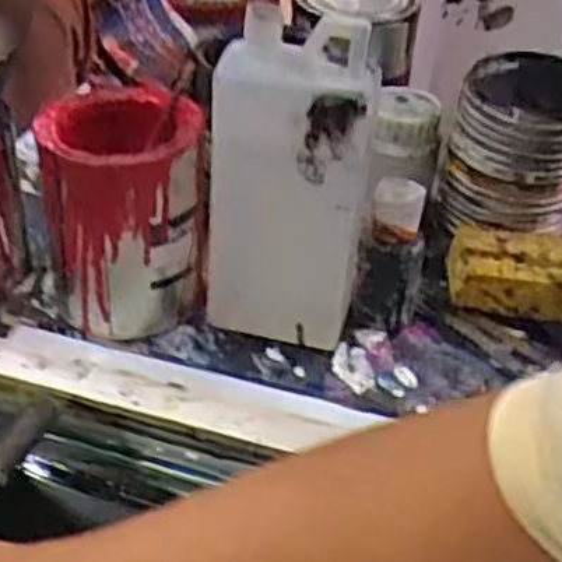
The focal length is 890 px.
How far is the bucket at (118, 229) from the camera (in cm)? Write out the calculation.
Edge pixels: (118, 88), (118, 341)
True span ≈ 17.7 cm
Apparent span = 341 - 88 = 253 px
Depth = focal length * true span / apparent span = 890 * 17.7 / 253 = 62.3 cm
